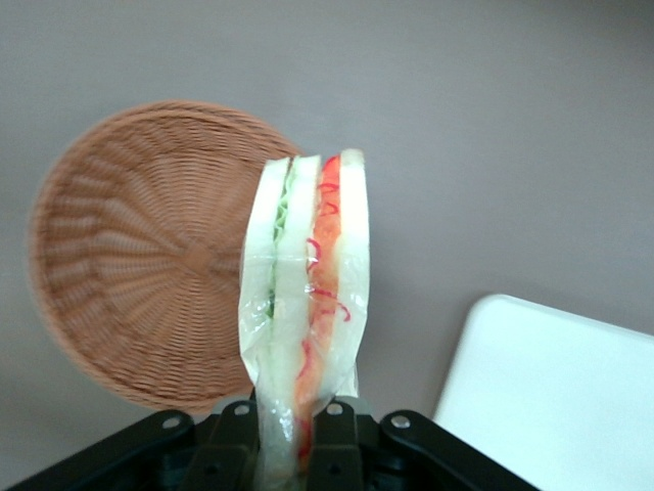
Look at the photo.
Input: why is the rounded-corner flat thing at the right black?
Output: It's not black, it's white.
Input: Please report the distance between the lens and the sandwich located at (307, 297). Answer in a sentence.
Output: The camera is separated from the sandwich located at (307, 297) by 13.9 centimetres.
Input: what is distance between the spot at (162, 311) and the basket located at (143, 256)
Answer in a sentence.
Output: The distance from the spot at (162, 311) to the basket located at (143, 256) is 6.0 centimetres.
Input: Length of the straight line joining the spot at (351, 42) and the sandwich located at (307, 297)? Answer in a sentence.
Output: The estimated distance from the sandwich located at (307, 297) to the spot at (351, 42) is 34.2 centimetres.
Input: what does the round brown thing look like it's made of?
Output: It looks like woven wicker or rattan.
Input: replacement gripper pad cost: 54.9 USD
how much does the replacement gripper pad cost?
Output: The replacement gripper pad costs 54.9 USD.
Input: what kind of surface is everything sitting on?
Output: It's a plain, smooth grey surface.
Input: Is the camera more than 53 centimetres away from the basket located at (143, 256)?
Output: nope
